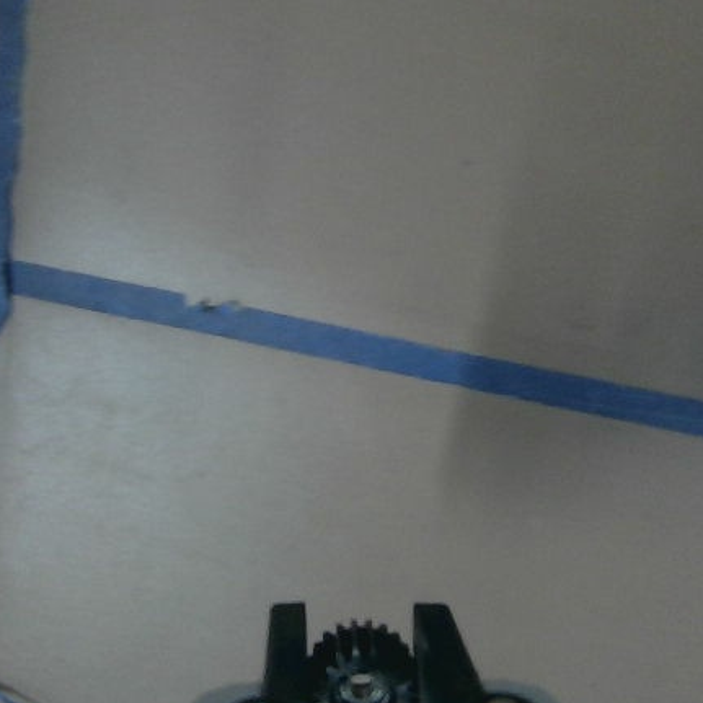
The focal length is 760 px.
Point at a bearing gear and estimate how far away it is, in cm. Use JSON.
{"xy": [362, 664], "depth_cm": 13.5}
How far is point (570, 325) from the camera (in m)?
0.202
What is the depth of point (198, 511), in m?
0.230
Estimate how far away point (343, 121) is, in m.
0.194
